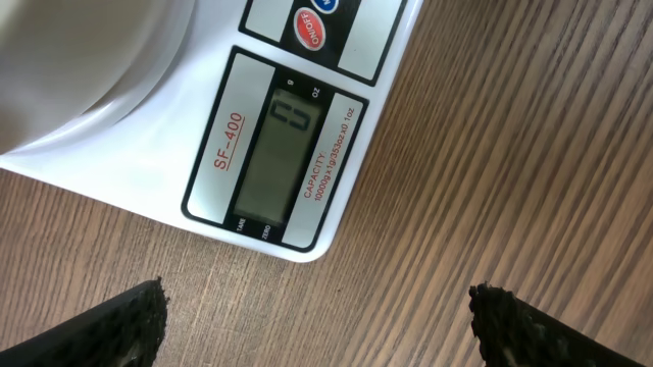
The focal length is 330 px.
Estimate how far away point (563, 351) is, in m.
0.064
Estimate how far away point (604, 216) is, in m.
0.160
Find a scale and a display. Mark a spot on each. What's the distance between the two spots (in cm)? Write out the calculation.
Scale: pixel (230, 159), depth ~ 12.8 cm
Display: pixel (275, 169), depth ~ 13.1 cm
Difference in the image plane ~ 1.8 cm
Depth difference = 13.1 - 12.8 = 0.3 cm
Straight-line distance = sqrt(difference in the image plane**2 + depth difference**2) = sqrt(1.8**2 + 0.3**2) = 1.8 cm
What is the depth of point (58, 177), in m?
0.124
